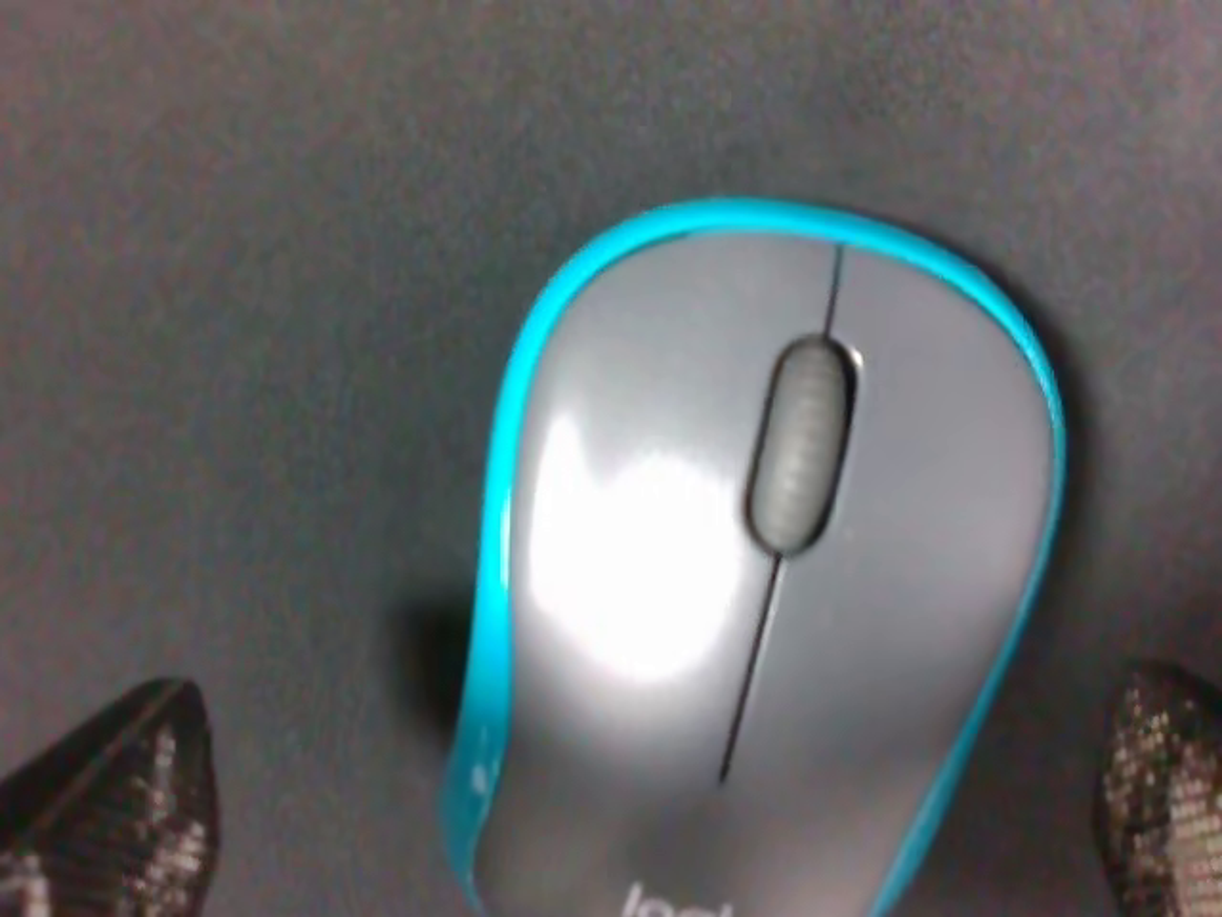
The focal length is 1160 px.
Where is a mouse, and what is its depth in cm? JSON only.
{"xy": [774, 486], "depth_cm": 10.5}
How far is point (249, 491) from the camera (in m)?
0.139
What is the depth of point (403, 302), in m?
0.129
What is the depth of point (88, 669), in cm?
15.0
